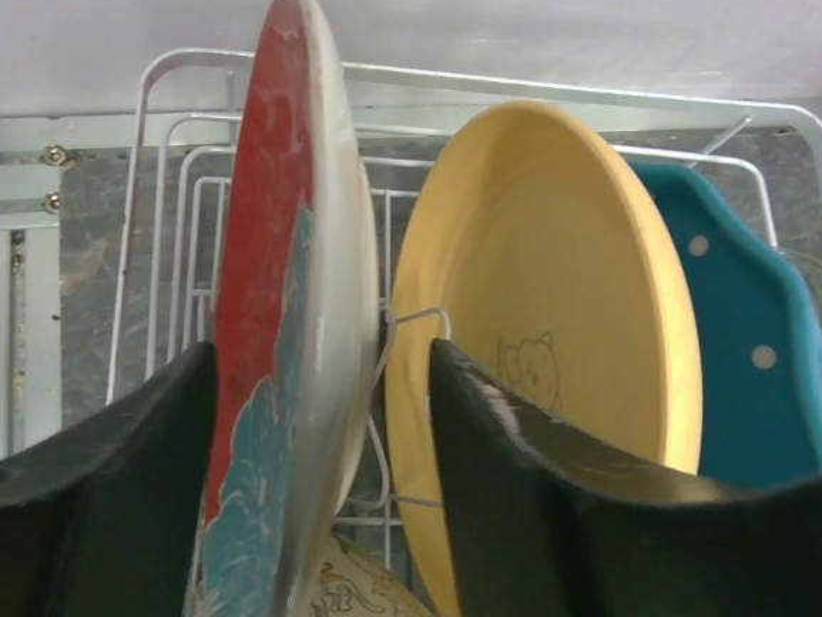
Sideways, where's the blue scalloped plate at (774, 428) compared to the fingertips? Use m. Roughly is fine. 0.13 m right
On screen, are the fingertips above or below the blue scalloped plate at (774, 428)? above
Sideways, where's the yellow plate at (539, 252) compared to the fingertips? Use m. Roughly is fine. 0.08 m right
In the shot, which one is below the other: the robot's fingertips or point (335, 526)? point (335, 526)
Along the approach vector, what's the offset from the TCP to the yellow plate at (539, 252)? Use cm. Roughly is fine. about 6 cm
